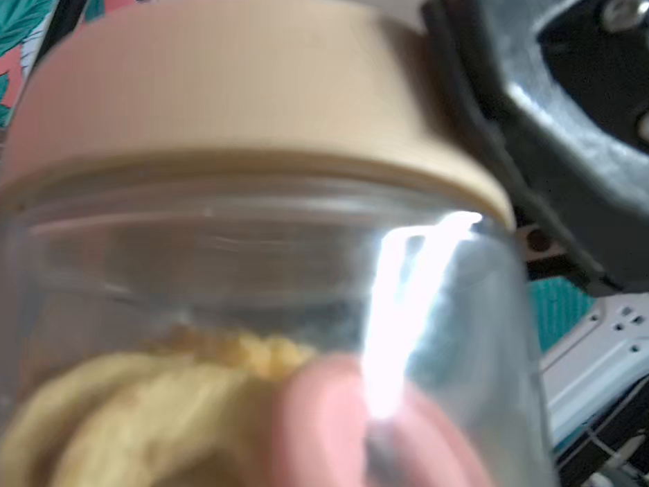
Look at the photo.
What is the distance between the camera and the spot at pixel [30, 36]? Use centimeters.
~70.1 cm
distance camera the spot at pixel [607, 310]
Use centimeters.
~43.1 cm
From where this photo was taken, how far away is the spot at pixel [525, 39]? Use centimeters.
~6.0 cm
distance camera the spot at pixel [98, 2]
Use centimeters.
~73.4 cm
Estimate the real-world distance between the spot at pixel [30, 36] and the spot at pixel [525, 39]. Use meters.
~0.876 m
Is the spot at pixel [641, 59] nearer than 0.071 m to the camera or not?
No
